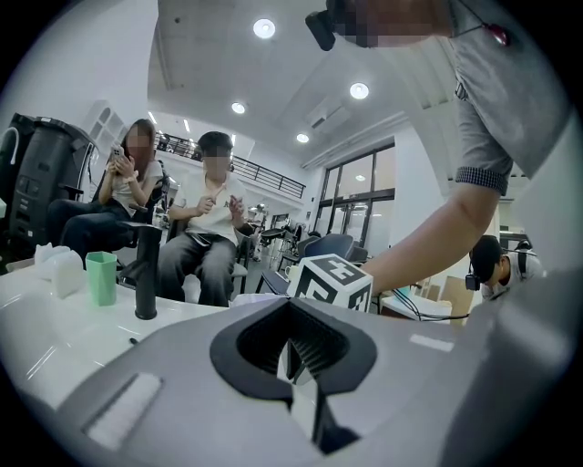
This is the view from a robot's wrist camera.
> I'm wondering how far pixel (342,147) is from pixel (312,179).
[a] 2.24 metres
[b] 4.41 metres
a
> How far back from the lens is pixel (253,121)?
[a] 19.00 metres
[b] 5.15 metres
[c] 2.68 metres
[d] 9.90 metres
b
> For this image, determine the depth of pixel (292,200).
[a] 3.42 metres
[b] 6.70 metres
[c] 25.69 metres
[d] 13.12 metres
b
> closest to cam between pixel (342,147) and pixel (312,179)?
[a] pixel (312,179)
[b] pixel (342,147)
b
> Need depth of pixel (271,184) from the camera.
[a] 12.83 metres
[b] 6.33 metres
[c] 26.02 metres
b
> distance camera pixel (232,162)
[a] 5.55 metres
[b] 3.63 metres
a
